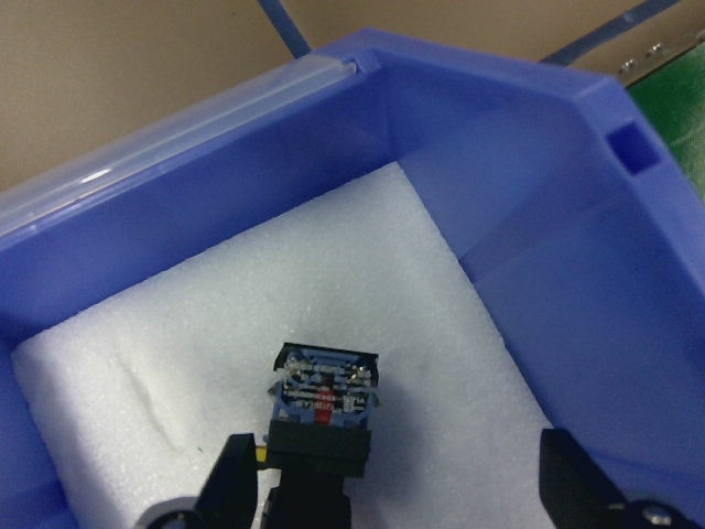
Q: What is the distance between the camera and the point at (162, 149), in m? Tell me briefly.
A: Along the camera's viewing axis, the point at (162, 149) is 0.175 metres out.
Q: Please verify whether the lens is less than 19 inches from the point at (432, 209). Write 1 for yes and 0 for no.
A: 1
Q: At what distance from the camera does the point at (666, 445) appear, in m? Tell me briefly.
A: The z-distance from the camera to the point at (666, 445) is 0.135 metres.
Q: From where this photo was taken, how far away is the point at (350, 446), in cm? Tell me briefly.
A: The camera sees the point at (350, 446) at a depth of 16.1 centimetres.
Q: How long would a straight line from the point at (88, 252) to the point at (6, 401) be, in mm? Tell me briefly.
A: Going straight from the point at (88, 252) to the point at (6, 401) covers 61 millimetres.
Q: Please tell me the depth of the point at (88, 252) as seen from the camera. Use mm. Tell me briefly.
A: The point at (88, 252) has a depth from the camera of 184 millimetres.
